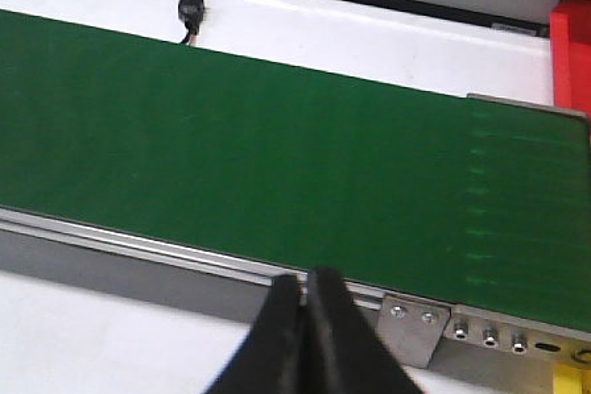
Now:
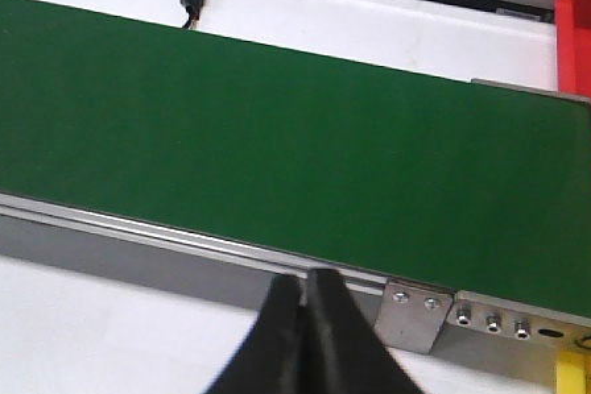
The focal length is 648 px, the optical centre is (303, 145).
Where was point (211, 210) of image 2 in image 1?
[209, 224]
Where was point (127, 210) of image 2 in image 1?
[124, 224]
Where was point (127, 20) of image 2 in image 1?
[125, 35]
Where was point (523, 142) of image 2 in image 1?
[518, 157]
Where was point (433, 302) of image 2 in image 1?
[430, 316]
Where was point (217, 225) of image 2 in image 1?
[214, 240]
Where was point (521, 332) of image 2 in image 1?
[518, 346]
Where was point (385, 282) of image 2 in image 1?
[383, 296]
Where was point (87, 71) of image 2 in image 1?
[86, 86]
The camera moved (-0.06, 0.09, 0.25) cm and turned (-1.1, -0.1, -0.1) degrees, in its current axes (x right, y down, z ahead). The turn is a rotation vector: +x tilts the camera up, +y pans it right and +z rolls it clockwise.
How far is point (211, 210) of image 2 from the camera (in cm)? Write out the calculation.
In image 1: (209, 224)
Lens distortion: small
With the camera's turn undone = (209, 224) rotated by (1.1, 0.1, 0.1) degrees = (210, 211)
Parallax in x = 210 - 211 = -1 px, too small to triangulate
Estimated depth ~ 33.9 cm
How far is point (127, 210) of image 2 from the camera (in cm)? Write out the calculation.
In image 1: (124, 224)
Lens distortion: small
With the camera's turn undone = (124, 224) rotated by (1.1, 0.1, 0.1) degrees = (125, 211)
Parallax in x = 125 - 127 = -2 px, too small to triangulate
Estimated depth ~ 33.6 cm
